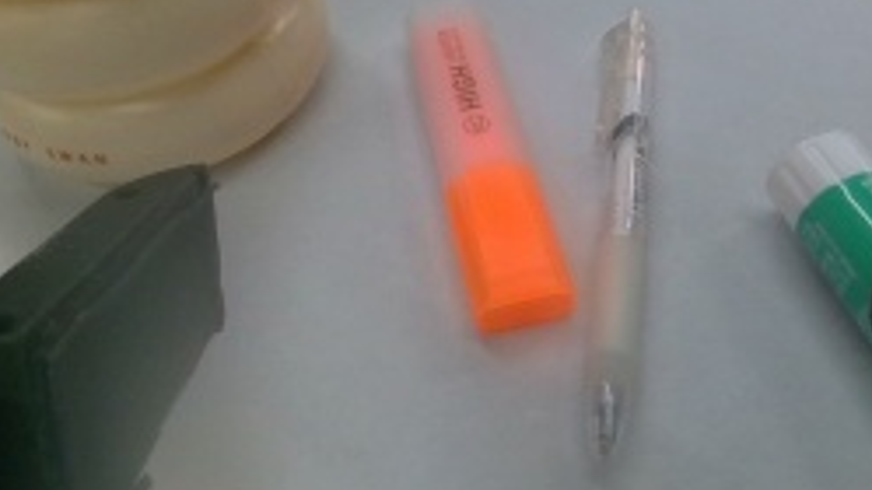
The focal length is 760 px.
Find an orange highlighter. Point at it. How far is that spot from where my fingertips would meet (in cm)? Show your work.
Where the fingertips would meet: at (539, 190), depth ≈ 11.2 cm
Orange highlighter: at (520, 281), depth ≈ 17.2 cm
Ahead = object depth - fingertip depth = 17.2 - 11.2 = 6.0 cm
Right of the fingertips ≈ 0.1 cm
Down from the fingertips ≈ 2.4 cm
Straight-line distance = √(ahead² + right² + down²) = √(6.0² + 0.1² + 2.4²) = 6.5 cm
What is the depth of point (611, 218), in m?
0.190
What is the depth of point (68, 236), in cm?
7.6
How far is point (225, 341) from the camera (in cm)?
18.2
